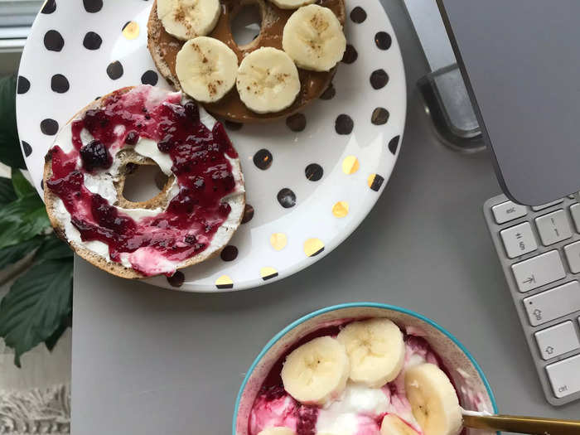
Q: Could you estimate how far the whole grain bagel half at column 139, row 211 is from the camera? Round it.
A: Approximately 42 cm
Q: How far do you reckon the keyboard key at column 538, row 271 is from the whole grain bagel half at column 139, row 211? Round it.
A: Approximately 19 cm
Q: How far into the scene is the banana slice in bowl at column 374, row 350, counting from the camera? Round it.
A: Approximately 38 cm
